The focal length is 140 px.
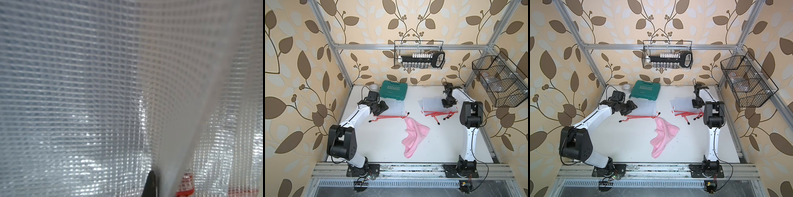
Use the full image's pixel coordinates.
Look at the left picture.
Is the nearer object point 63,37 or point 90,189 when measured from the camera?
point 63,37

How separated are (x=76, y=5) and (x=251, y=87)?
112 mm

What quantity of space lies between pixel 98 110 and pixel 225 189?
0.12m

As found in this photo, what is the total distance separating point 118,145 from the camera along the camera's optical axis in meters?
0.09

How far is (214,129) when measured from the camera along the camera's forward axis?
0.09m

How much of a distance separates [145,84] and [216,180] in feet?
0.31

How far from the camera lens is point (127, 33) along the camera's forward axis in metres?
0.07

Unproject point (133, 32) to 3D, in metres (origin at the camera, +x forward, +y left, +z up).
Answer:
(0.070, -0.002, 0.030)

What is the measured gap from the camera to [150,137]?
9.3cm

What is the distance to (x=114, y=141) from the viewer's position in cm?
8.8

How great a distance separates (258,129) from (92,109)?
12.1 cm

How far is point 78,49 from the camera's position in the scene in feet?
0.23

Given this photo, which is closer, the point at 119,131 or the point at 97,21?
the point at 97,21

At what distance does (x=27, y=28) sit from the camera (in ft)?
0.23

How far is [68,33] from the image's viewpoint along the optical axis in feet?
0.23

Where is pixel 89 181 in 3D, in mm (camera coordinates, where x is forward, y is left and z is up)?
(92, 25, -50)
